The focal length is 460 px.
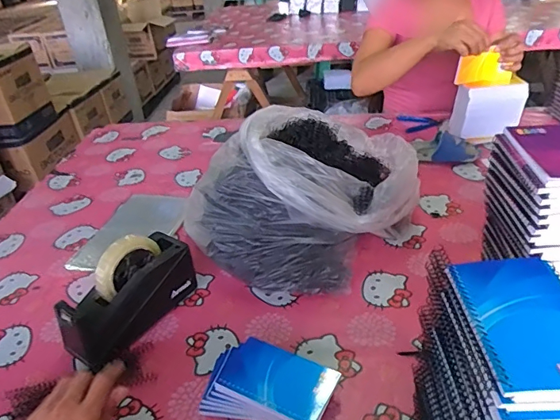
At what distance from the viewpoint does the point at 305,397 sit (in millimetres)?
546

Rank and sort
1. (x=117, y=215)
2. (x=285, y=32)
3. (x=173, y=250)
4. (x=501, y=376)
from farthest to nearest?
1. (x=285, y=32)
2. (x=117, y=215)
3. (x=173, y=250)
4. (x=501, y=376)

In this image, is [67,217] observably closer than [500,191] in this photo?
No

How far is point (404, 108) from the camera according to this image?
141.5cm

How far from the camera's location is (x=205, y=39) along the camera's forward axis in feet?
8.487

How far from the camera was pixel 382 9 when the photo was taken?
135.3cm

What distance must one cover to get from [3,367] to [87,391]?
257 mm

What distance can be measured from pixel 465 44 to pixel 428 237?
1.545 ft

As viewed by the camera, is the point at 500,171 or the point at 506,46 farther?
the point at 506,46

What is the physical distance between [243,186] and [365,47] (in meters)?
0.732

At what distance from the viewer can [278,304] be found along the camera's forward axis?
2.420 ft

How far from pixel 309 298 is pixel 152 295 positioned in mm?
243

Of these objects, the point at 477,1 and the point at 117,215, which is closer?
the point at 117,215

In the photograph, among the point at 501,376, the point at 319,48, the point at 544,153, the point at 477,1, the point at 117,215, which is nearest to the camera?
the point at 501,376

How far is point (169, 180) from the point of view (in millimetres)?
1151

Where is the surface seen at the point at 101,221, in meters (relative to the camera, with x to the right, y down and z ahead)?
(-0.397, 0.026, 1.020)

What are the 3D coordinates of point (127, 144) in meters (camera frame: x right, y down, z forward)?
(-0.460, -0.197, 1.385)

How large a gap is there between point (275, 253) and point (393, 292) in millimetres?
199

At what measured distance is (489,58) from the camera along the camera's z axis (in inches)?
42.54

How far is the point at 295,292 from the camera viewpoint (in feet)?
2.421

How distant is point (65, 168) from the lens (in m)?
1.275

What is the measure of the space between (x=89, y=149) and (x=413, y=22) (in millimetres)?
1029

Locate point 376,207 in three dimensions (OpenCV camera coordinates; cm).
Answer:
(15.7, -0.5, 74.9)
